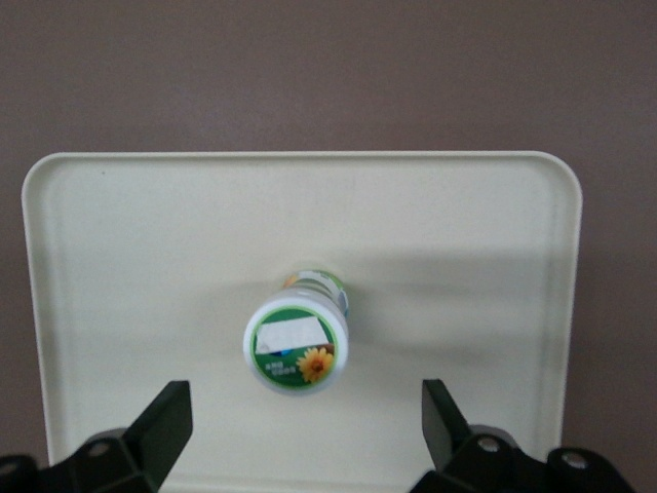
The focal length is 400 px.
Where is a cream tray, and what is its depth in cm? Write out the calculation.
Position in the image: (452, 237)
Edges: (35, 322), (570, 322)
Span in the image = 570 - 35 = 535 px
Actual span ≈ 39.6 cm
Distance = focal length * actual span / span in the image = 400 * 39.6 / 535 = 29.6 cm
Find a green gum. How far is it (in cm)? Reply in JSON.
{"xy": [297, 347], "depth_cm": 20.4}
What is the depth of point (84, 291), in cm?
30.0
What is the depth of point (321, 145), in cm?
27.6
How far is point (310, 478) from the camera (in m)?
0.309
